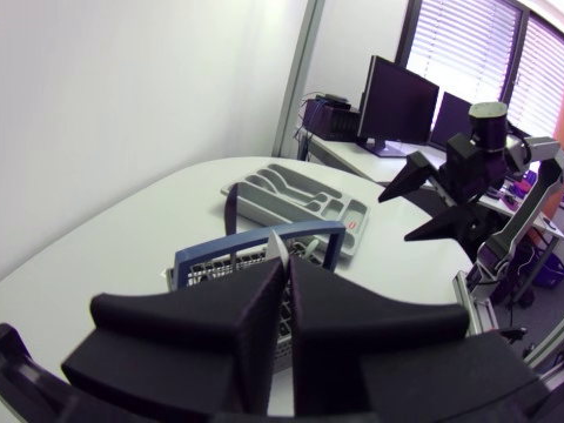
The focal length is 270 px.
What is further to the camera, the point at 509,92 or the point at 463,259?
the point at 509,92

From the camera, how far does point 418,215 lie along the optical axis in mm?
886

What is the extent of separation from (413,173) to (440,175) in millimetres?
39

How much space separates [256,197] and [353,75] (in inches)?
72.13

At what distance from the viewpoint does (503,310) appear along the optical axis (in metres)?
1.454

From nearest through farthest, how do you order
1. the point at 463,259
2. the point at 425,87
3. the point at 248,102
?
the point at 463,259 < the point at 248,102 < the point at 425,87

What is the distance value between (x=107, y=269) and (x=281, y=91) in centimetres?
133.2

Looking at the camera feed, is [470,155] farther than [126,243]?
No

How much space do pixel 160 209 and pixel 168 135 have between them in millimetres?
253

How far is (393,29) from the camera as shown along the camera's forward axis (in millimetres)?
1749

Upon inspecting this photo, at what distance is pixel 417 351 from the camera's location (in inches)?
1.44

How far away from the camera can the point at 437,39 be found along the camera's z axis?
5.915ft

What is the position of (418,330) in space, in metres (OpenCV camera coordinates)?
(0.022, 0.020, 0.037)

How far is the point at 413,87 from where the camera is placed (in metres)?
1.313

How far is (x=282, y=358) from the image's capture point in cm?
31.3

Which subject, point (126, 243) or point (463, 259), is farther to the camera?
point (463, 259)

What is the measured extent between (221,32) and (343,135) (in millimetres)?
990

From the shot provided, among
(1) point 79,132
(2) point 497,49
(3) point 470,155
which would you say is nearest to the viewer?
(3) point 470,155

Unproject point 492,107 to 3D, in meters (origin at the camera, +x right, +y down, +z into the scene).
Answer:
(0.290, -0.138, 0.260)

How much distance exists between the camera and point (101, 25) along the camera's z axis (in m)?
0.347

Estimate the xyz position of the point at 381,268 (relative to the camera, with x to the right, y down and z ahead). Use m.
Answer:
(0.234, 0.139, 0.595)

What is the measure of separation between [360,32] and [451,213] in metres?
2.203

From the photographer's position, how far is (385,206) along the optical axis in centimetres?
89.5
